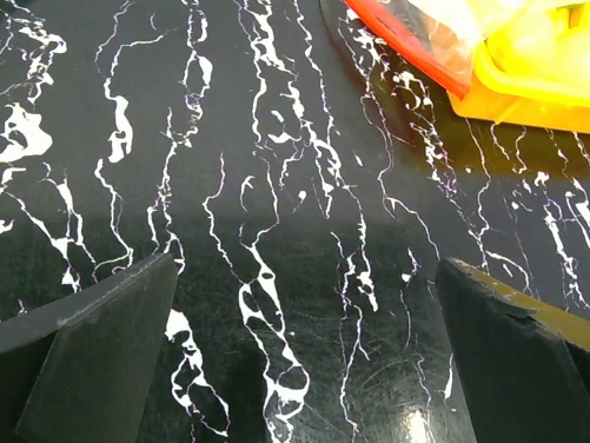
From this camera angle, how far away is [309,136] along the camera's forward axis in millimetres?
343

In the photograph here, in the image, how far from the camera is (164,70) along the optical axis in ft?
1.08

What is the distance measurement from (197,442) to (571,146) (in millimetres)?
427

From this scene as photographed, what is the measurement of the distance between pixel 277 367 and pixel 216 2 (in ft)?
0.96

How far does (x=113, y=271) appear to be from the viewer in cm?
25.6

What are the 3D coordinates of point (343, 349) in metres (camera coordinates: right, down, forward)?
(0.029, 0.076, 0.276)

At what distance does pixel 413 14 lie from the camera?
1.217 ft

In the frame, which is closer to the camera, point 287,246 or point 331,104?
point 287,246

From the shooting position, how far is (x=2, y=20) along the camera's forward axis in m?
0.31

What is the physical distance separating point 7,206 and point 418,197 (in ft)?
0.88

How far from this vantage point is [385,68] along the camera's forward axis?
1.331 ft

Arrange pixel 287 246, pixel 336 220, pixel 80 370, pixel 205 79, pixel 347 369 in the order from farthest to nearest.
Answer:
pixel 205 79
pixel 336 220
pixel 287 246
pixel 347 369
pixel 80 370

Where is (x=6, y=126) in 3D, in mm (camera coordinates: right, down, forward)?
(-171, -56, 275)

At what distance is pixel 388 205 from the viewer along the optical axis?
335mm

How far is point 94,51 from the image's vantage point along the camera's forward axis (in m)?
0.32

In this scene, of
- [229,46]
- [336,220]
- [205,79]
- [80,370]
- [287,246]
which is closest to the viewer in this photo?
[80,370]

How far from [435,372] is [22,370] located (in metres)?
0.26

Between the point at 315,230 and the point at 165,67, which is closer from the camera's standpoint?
the point at 315,230

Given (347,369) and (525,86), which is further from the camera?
(525,86)

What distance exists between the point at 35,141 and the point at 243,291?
152mm

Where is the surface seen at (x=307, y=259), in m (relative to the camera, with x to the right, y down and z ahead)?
(0.009, 0.024, 0.296)

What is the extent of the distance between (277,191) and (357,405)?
5.63 inches

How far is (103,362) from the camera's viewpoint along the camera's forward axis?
0.10 metres
